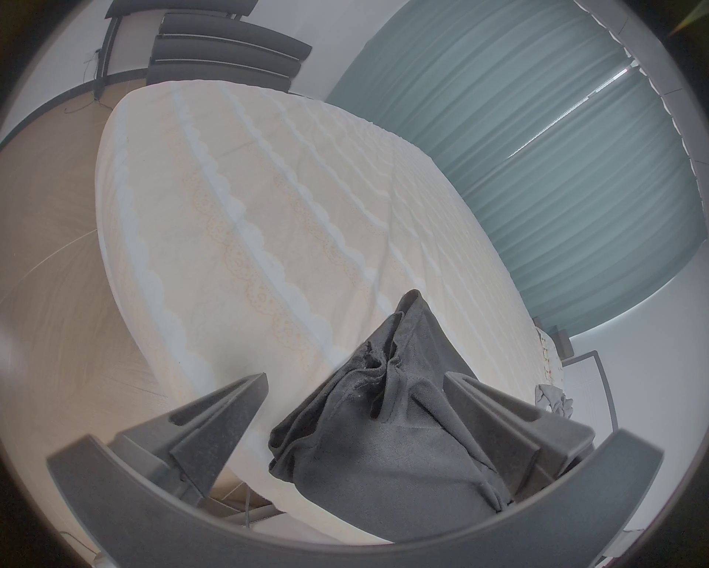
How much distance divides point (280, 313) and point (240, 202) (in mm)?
95

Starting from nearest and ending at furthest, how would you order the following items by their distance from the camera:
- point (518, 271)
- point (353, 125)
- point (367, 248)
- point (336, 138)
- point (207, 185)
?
1. point (207, 185)
2. point (367, 248)
3. point (336, 138)
4. point (353, 125)
5. point (518, 271)

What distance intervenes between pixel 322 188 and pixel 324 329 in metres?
0.157

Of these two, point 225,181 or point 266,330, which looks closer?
point 266,330

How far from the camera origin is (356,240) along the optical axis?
0.198 metres

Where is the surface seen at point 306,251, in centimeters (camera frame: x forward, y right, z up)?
(15.4, -3.8, 2.7)

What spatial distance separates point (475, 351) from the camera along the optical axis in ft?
0.877

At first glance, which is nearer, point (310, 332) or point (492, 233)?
point (310, 332)

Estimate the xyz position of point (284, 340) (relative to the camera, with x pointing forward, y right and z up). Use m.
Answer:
(0.114, -0.043, -0.035)

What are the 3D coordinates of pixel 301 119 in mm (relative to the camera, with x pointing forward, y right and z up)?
(246, -85, 267)

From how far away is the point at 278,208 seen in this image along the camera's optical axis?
154 millimetres

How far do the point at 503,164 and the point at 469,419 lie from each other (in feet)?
5.599

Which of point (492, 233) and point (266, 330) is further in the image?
point (492, 233)

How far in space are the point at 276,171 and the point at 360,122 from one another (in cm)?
45.0

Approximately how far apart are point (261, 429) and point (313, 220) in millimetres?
167

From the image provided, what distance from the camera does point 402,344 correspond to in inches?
5.81

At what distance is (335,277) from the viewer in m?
0.160

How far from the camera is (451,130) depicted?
112.6 cm

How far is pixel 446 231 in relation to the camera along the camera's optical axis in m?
0.424

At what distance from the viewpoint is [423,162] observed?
756 millimetres

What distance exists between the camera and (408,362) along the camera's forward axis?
0.475 ft

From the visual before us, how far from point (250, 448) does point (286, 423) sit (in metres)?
0.026

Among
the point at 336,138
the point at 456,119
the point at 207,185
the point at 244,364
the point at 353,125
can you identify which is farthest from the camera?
the point at 456,119
